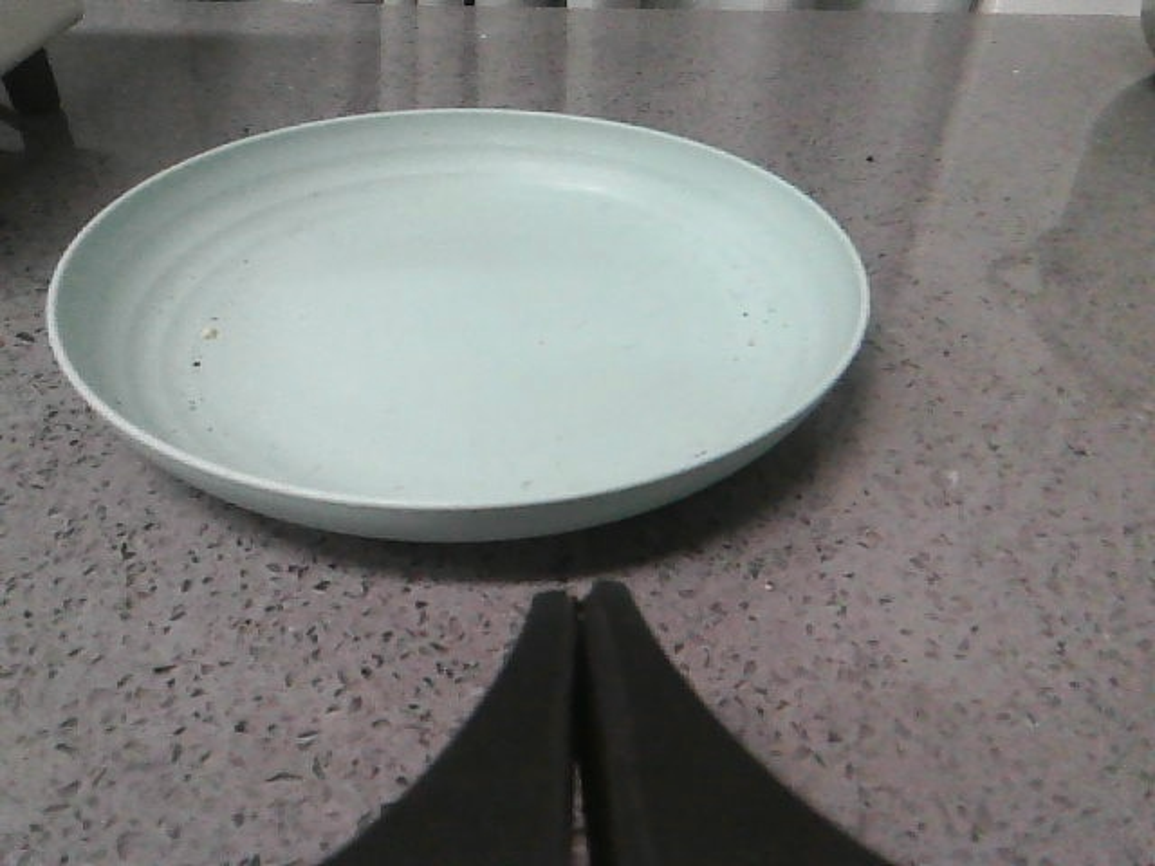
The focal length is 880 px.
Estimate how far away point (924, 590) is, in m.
0.182
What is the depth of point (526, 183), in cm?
31.1
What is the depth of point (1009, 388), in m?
0.240
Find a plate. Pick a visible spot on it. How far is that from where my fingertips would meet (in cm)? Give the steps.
Where the fingertips would meet: at (589, 654), depth ≈ 11.7 cm
Plate: at (452, 309), depth ≈ 25.4 cm
Forward = object depth - fingertip depth = 25.4 - 11.7 = 13.7 cm
Right of the fingertips ≈ -3.9 cm
Down from the fingertips ≈ -6.2 cm
Distance = √(forward² + right² + down²) = √(13.7² + (-3.9)² + (-6.2)²) = 15.5 cm
